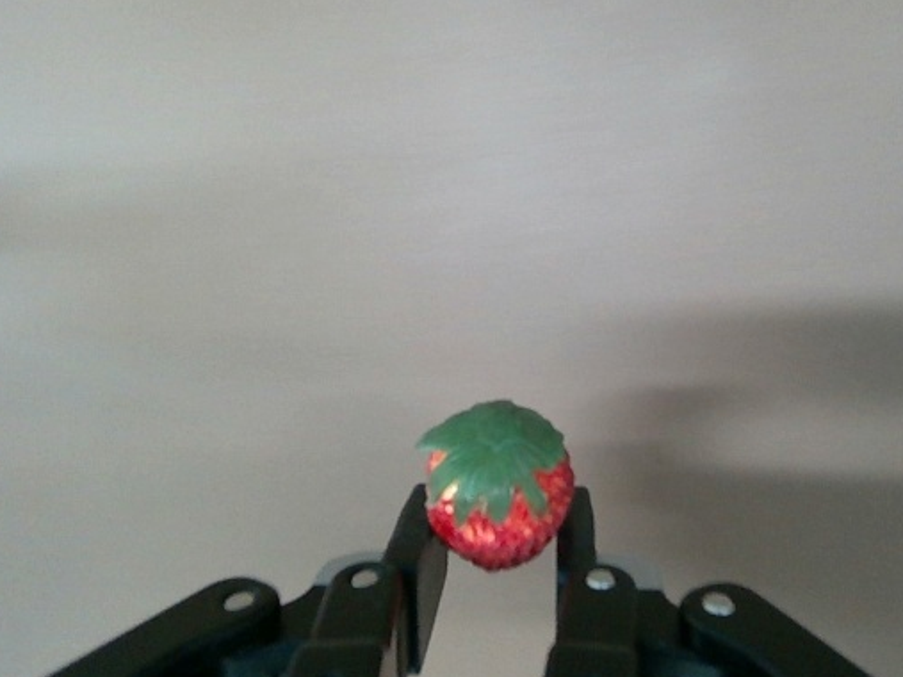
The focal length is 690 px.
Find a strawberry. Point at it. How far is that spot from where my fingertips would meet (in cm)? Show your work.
Where the fingertips would meet: at (504, 528), depth: about 16.4 cm
Strawberry: at (499, 487), depth: about 13.0 cm
Ahead = object depth - fingertip depth = 13.0 - 16.4 = -3.4 cm
Right of the fingertips: about 0.1 cm
Down from the fingertips: about -2.0 cm
Straight-line distance = sqrt(ahead^2 + right^2 + down^2) = sqrt((-3.4)^2 + 0.1^2 + (-2.0)^2) = 3.9 cm
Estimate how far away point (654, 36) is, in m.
0.218
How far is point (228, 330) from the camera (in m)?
0.264
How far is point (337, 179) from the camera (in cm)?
24.8
